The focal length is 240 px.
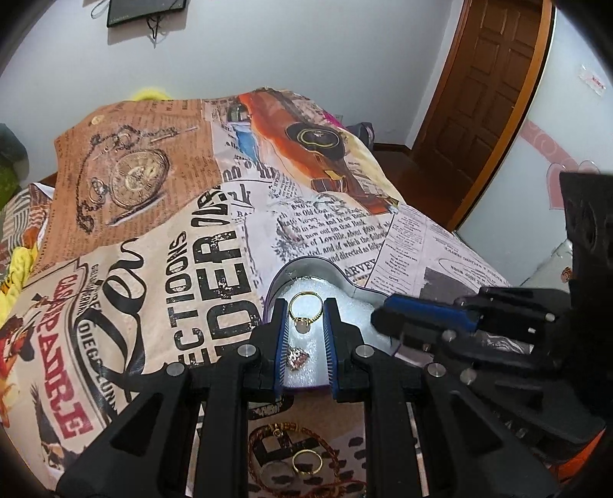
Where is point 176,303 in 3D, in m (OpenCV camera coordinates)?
(-0.097, 0.043, 0.153)

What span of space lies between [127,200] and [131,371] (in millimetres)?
318

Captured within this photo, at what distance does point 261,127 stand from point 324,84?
1018 mm

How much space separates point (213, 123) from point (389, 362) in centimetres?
52.0

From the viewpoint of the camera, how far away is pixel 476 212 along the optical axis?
97.0cm

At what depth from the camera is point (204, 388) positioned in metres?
0.06

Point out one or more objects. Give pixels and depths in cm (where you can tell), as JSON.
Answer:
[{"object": "braided bracelet", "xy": [256, 444]}, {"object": "dark door", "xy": [486, 88]}, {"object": "gold ring", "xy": [305, 307]}, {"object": "heart-shaped tin", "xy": [306, 264], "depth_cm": 17.7}]

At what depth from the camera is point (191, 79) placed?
0.87 meters

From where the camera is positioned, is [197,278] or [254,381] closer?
[254,381]

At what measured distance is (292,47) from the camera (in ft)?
3.11

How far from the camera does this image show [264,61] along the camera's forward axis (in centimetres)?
96.2

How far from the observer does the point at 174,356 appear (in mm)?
130

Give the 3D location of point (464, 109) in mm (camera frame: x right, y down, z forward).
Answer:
(1196, -1041, 1267)

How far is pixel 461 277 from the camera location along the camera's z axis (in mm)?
218

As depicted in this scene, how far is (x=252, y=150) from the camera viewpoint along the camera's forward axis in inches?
17.65

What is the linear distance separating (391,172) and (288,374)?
1.82m

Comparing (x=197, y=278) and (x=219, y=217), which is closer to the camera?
(x=197, y=278)

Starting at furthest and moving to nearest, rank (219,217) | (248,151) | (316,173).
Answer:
(316,173) → (248,151) → (219,217)
